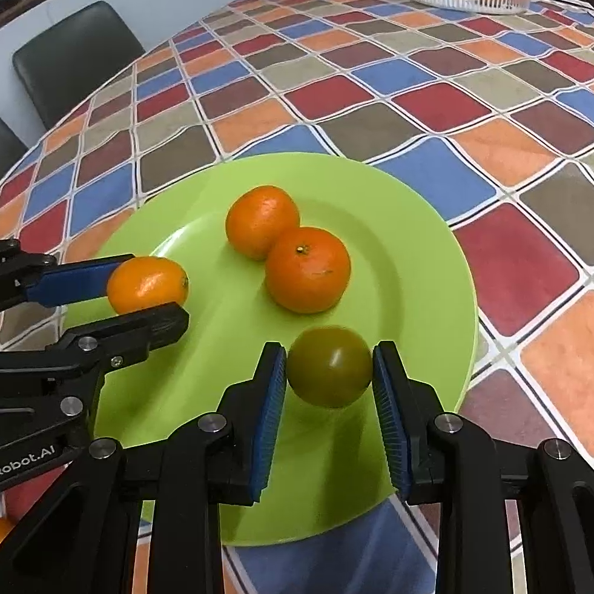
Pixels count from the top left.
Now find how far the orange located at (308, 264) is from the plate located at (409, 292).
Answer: 48 millimeters
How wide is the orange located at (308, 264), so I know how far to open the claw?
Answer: 39 millimeters
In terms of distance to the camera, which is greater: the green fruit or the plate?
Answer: the plate
